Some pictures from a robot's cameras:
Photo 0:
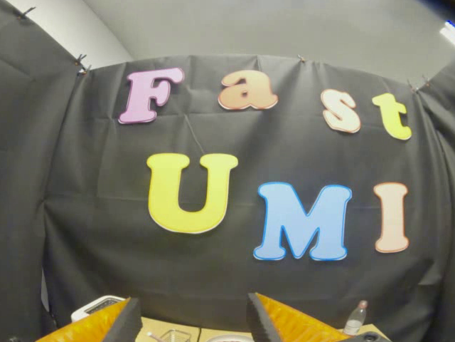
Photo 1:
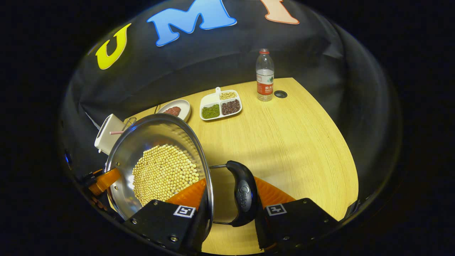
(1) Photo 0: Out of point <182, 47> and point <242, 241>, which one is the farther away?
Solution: Point <182, 47>.
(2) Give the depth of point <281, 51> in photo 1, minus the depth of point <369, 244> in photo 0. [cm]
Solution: -39.6 centimetres.
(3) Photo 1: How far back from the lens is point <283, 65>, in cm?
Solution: 41.7 centimetres.
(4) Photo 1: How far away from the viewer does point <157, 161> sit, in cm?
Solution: 19.1 centimetres.
